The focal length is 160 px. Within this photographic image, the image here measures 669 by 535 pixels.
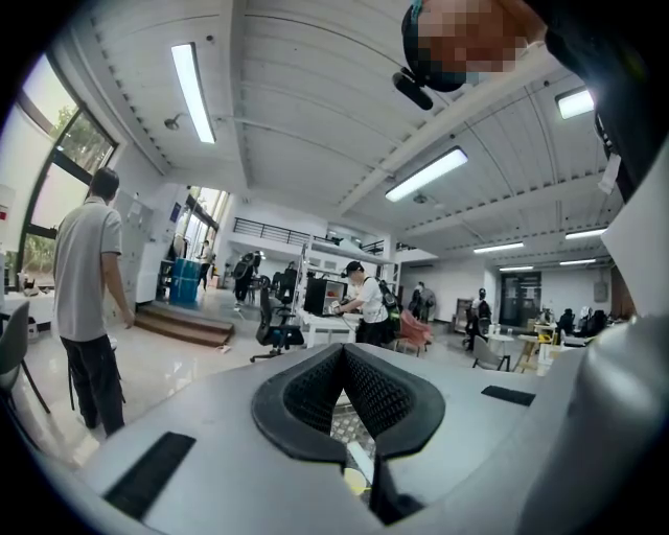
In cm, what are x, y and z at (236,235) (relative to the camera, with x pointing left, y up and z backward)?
(346.0, 108.5, -482.6)

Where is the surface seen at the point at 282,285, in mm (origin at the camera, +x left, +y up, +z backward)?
(1251, -421, -3462)

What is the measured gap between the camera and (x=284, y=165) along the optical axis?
2142 mm

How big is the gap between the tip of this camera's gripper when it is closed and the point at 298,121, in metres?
2.145

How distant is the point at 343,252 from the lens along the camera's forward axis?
113.13 inches

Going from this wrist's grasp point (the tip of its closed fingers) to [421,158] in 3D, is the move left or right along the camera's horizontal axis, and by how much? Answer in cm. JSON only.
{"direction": "right", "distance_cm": 104.4}

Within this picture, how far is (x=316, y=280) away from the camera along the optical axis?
6.557ft

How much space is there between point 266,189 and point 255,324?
258.7 centimetres

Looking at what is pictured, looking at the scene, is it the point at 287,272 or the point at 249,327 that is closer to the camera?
the point at 249,327

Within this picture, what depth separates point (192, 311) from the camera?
2.211 meters

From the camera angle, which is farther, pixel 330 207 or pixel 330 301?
pixel 330 207

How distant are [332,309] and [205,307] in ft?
8.903

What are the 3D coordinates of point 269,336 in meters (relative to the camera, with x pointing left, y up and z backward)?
(0.796, -0.810, -1.662)

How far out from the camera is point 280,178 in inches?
97.39

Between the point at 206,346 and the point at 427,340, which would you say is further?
the point at 427,340

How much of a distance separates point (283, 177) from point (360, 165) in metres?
1.324

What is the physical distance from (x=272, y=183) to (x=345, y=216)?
1.610 meters

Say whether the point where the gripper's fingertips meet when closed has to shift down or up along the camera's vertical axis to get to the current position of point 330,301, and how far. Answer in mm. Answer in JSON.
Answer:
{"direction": "down", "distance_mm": 386}

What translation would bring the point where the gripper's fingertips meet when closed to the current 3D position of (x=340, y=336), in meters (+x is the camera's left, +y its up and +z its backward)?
(-0.036, -1.279, -2.760)

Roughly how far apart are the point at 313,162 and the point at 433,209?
2.336 meters

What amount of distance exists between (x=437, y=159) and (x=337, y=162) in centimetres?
132.0

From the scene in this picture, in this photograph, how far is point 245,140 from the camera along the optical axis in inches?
62.72

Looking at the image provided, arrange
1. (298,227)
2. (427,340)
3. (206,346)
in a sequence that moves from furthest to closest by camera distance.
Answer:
(298,227) → (427,340) → (206,346)

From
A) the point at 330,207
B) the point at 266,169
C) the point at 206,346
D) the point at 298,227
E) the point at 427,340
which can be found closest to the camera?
the point at 206,346

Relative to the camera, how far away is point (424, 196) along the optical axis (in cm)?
188.2

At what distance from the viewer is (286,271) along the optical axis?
11.530ft

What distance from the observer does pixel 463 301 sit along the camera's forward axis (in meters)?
4.241
